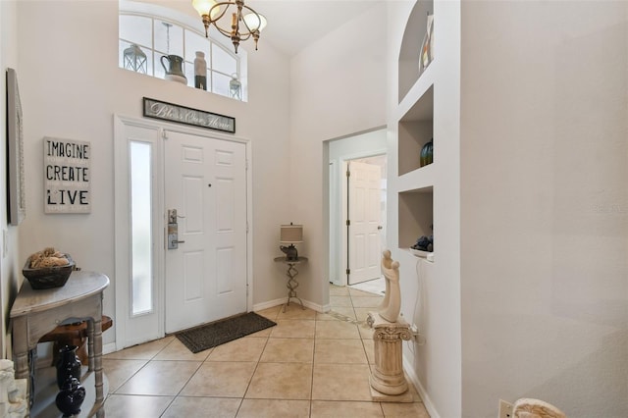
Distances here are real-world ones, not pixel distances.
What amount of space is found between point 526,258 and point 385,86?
7.14 feet

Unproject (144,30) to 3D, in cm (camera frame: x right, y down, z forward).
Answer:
(-176, -185, 273)

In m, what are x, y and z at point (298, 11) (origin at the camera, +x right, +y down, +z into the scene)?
(-0.17, -2.21, 2.94)

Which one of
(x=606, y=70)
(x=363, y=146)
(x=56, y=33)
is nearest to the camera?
(x=606, y=70)

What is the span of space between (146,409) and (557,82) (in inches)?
112

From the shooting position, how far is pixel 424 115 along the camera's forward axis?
210cm

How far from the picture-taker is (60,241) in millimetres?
2172

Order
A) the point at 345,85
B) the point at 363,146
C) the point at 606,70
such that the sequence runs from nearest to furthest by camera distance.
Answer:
the point at 606,70 < the point at 345,85 < the point at 363,146

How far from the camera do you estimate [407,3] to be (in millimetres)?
2039

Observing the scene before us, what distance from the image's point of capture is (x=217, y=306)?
3.08 m

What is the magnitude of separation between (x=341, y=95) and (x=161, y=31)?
6.81ft

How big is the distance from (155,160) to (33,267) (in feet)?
4.92

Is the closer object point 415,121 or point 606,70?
point 606,70

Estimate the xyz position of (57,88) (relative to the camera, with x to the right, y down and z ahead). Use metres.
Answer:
(-2.12, -0.99, 2.17)

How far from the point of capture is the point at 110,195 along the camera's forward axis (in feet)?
7.87

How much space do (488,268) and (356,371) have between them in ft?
4.78

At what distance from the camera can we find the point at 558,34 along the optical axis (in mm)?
1093

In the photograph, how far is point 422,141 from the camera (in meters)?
2.30

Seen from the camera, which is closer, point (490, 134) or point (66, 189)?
point (490, 134)

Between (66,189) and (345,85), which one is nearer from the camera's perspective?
(66,189)

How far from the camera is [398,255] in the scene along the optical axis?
2275mm

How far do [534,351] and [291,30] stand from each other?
373 centimetres

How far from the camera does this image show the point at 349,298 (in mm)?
3941
